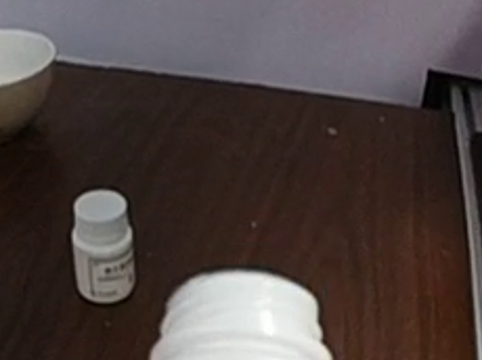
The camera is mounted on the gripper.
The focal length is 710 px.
<question>If this photo were flipped left to right, which half would the small white bottle at (x=101, y=237) appear in, right or left?</question>
<answer>right</answer>
<question>If you swept your gaze across the photo from one side edge to the other, which edge, right or left, should you start from to reach the small white bottle at (x=101, y=237) as late as possible?</question>
<answer>right</answer>
